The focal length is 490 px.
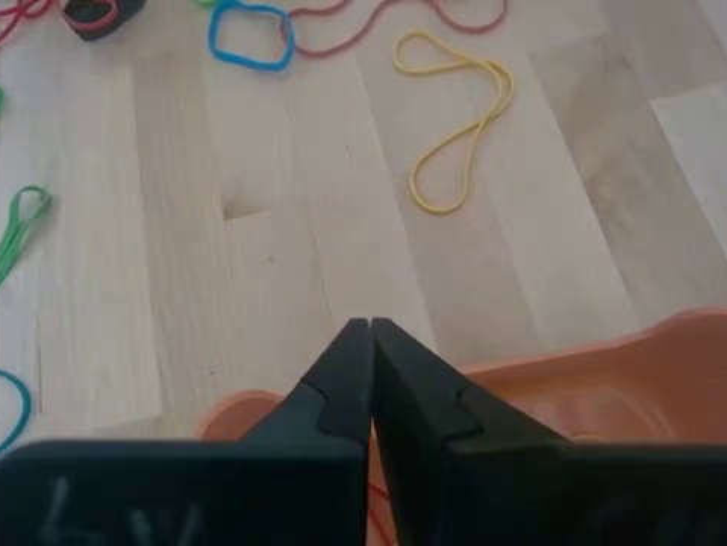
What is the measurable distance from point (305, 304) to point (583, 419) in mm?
138

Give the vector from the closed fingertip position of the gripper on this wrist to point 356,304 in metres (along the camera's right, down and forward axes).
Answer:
(-0.005, -0.002, 0.140)

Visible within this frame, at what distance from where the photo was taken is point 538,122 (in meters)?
0.273

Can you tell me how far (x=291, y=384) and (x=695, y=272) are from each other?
19.8 centimetres

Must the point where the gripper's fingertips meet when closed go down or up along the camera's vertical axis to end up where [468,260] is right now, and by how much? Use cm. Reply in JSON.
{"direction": "up", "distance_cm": 2.4}

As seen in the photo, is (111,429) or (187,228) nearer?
(111,429)

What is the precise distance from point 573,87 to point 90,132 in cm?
28.4

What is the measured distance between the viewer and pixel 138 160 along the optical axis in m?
0.283

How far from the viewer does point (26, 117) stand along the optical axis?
299 millimetres

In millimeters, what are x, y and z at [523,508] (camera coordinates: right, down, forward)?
(13, 20, 43)

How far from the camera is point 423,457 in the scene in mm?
69

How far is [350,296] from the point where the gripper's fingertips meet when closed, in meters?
0.141

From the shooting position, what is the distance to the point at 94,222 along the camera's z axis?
0.896 ft

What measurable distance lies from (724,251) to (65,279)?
338 mm

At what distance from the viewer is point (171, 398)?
0.241 meters

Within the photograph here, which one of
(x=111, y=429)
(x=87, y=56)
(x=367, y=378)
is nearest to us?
(x=367, y=378)

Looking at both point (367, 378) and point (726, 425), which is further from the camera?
point (726, 425)

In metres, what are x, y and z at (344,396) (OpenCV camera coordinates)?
(-0.003, 0.018, 0.072)

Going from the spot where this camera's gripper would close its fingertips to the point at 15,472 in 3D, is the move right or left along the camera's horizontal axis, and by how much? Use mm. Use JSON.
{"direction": "left", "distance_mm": 25}

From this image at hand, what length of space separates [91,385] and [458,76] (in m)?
0.262

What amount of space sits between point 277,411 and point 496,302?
19.4cm

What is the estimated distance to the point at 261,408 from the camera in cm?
16.9

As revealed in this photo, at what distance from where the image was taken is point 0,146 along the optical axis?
0.294 metres

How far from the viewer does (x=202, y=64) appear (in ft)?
0.984

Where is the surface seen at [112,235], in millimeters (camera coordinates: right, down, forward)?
(-143, -21, 270)

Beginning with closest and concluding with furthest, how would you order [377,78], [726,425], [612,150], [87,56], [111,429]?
1. [726,425]
2. [111,429]
3. [612,150]
4. [377,78]
5. [87,56]
